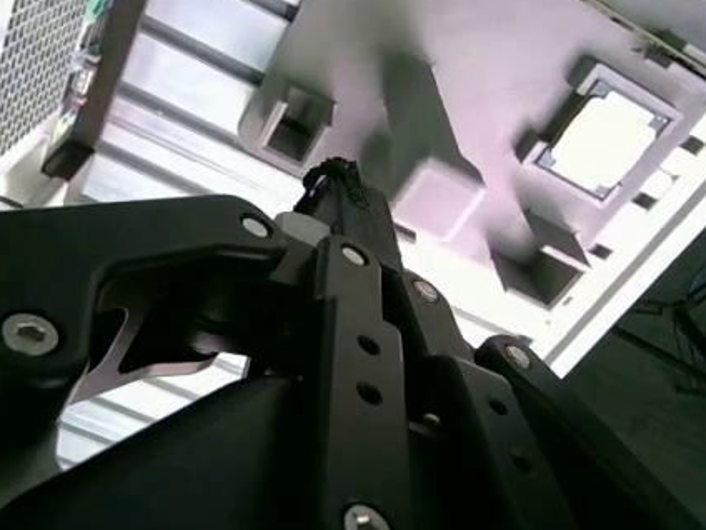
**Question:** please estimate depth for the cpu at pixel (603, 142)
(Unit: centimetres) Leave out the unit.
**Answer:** 36.0

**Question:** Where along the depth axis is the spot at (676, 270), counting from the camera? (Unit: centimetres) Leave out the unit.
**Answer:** 142.5

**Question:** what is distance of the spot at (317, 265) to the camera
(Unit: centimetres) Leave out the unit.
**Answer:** 11.6

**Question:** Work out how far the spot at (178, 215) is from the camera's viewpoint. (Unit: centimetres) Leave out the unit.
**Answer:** 10.7

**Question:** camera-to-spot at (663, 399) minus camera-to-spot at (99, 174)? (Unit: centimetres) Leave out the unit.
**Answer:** 122.3

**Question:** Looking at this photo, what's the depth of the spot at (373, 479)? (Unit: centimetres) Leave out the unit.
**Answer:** 7.3

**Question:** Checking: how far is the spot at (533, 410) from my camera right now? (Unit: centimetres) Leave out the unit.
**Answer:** 11.4

